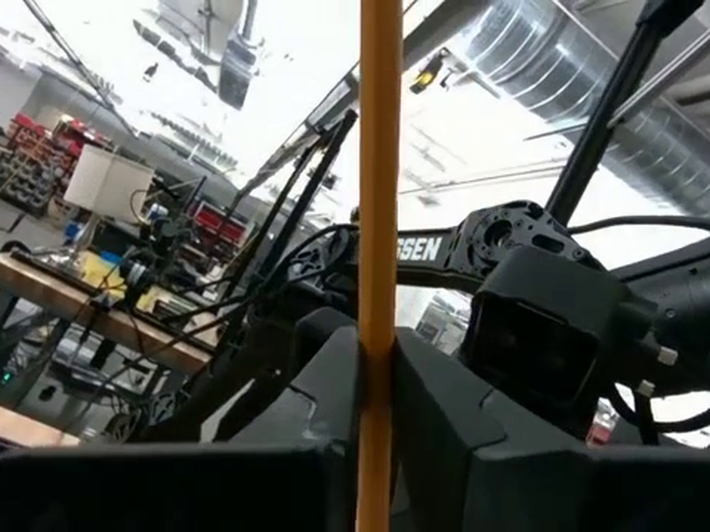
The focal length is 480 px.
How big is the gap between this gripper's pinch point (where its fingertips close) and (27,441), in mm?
718

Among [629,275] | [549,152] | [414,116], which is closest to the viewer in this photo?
[629,275]

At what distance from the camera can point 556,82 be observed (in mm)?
2480

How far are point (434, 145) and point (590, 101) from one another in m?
1.90

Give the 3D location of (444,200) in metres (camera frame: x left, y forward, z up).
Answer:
(-0.850, 4.615, 0.628)

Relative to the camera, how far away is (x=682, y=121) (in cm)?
272.1

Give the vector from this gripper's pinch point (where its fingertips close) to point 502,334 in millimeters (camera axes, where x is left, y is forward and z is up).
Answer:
(-49, 74, -6)

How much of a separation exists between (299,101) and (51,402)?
3.41 metres

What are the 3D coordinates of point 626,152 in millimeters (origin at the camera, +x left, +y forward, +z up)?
(-1558, 2785, 650)

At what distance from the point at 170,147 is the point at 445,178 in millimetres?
2837

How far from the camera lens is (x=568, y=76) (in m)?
2.44

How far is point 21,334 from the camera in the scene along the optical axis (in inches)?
71.30

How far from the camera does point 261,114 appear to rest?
509.7 centimetres

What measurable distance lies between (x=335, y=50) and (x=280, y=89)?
921 millimetres

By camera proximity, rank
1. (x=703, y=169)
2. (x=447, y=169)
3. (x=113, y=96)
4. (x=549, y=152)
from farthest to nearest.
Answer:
1. (x=113, y=96)
2. (x=447, y=169)
3. (x=549, y=152)
4. (x=703, y=169)

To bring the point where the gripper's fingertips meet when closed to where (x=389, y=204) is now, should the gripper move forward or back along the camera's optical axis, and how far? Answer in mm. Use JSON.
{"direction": "back", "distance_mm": 24}

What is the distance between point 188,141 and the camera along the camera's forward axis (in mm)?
4947

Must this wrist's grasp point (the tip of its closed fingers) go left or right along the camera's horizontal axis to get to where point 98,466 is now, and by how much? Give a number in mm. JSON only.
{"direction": "left", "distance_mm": 25}

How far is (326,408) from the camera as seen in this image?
0.221ft

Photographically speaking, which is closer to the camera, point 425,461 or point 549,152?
point 425,461

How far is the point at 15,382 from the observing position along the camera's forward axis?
196.7cm

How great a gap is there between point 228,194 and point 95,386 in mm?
3011

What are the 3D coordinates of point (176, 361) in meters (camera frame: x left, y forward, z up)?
(0.566, 1.500, -0.303)

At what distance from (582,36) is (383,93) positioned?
274.4cm

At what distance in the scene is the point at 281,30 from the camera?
396.2 centimetres

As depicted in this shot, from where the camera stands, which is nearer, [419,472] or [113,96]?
[419,472]

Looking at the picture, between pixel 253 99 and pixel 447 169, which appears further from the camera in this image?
pixel 253 99
